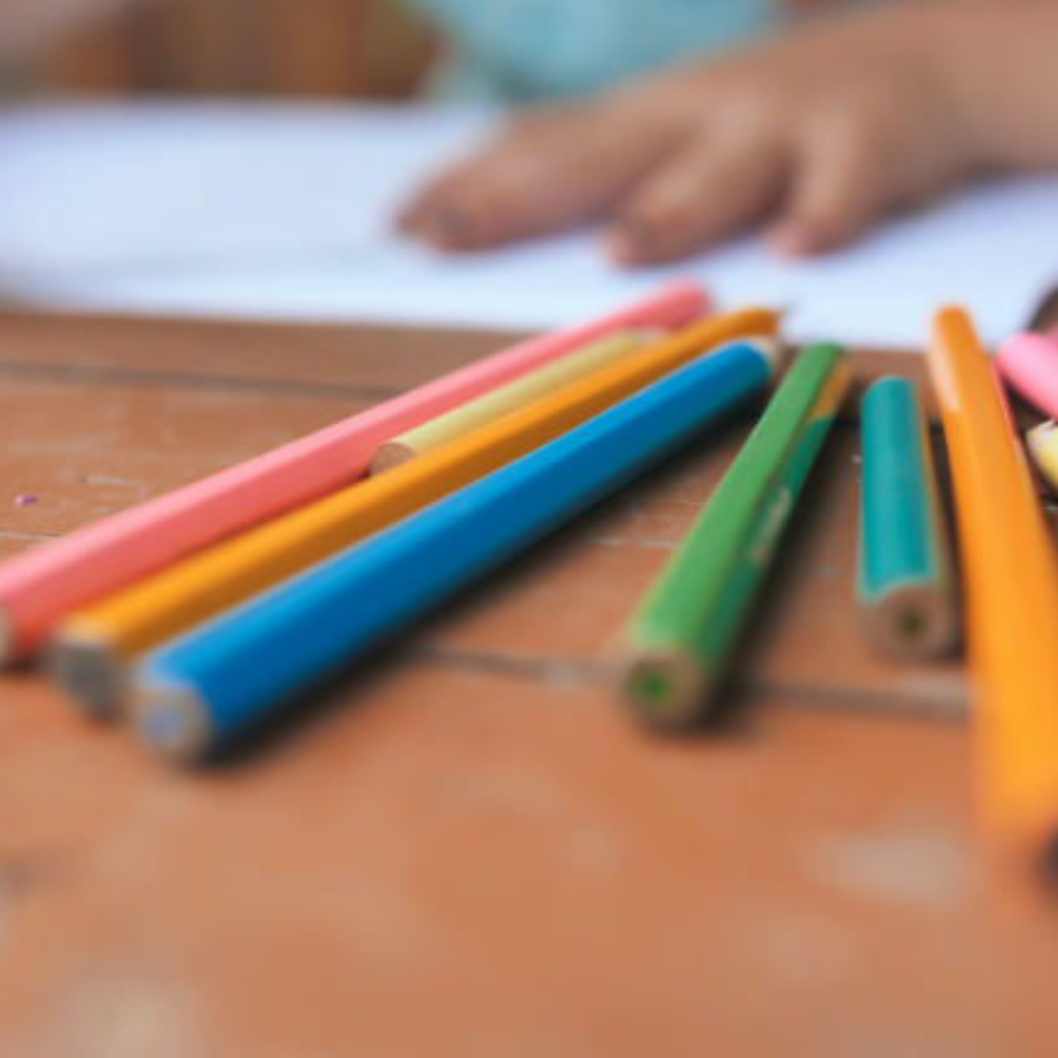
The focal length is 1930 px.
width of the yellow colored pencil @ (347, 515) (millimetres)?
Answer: 6 millimetres.
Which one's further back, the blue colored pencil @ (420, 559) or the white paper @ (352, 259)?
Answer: The white paper.
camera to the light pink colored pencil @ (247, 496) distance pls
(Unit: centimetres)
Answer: 25.2 centimetres.
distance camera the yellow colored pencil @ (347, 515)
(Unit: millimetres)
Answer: 239 millimetres.
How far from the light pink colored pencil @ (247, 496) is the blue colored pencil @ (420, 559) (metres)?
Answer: 0.033 metres.
